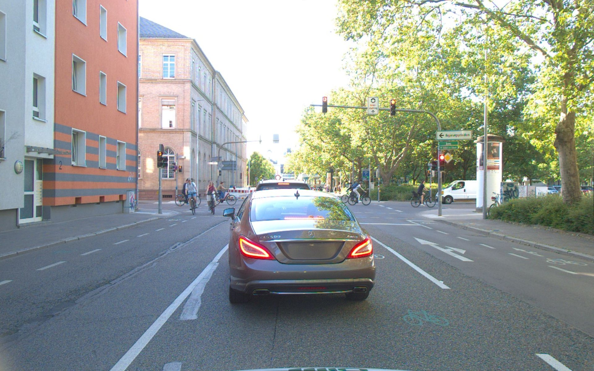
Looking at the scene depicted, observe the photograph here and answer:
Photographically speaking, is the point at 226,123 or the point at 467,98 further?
the point at 226,123

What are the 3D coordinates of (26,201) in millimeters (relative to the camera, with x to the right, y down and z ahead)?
(-8675, 558, 15735)

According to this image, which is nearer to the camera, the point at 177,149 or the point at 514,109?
the point at 177,149

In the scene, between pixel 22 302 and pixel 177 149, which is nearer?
pixel 22 302

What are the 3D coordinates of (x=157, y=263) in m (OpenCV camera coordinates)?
(-2.96, 1.57, 10.18)

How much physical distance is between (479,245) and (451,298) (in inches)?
272

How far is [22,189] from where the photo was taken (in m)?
15.5

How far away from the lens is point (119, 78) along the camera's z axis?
2439 cm

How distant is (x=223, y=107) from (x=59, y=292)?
2282 inches

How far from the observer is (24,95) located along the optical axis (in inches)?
617

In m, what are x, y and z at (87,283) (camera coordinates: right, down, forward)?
(-3.47, 1.56, 8.06)

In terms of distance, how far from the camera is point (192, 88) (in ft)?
147

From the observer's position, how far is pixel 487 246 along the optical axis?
43.6ft

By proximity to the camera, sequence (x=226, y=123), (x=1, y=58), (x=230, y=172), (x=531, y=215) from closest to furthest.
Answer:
(x=1, y=58) → (x=531, y=215) → (x=226, y=123) → (x=230, y=172)

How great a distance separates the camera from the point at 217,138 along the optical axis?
2336 inches

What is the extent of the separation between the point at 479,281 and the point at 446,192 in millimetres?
34668

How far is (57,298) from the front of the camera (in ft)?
23.1

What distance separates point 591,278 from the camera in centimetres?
880

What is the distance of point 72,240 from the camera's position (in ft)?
45.5

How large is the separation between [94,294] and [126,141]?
63.9 feet

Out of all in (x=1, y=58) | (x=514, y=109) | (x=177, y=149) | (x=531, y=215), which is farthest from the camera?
(x=514, y=109)

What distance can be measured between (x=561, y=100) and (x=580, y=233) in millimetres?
4727

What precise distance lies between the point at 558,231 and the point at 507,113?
33.4 m
